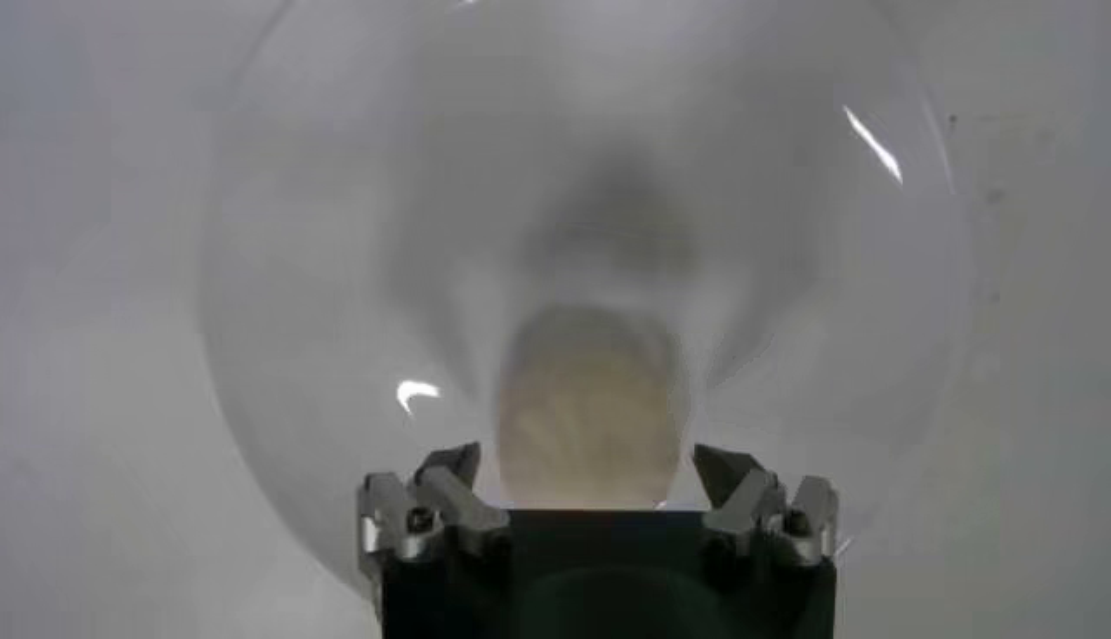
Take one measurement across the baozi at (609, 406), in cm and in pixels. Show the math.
Actual span ≈ 8.8 cm
Edge pixels: (497, 406), (688, 406)
Apparent span = 688 - 497 = 191 px
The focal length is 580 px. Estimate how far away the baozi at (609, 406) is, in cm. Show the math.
Distance from the camera = focal length · actual span / apparent span = 580 · 8.8 / 191 = 26.7 cm
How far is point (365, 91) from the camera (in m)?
0.235
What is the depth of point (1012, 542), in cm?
28.8
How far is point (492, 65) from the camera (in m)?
0.243
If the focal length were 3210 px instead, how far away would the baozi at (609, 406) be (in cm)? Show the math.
Distance from the camera = focal length · actual span / apparent span = 3210 · 8.8 / 191 = 147.9 cm
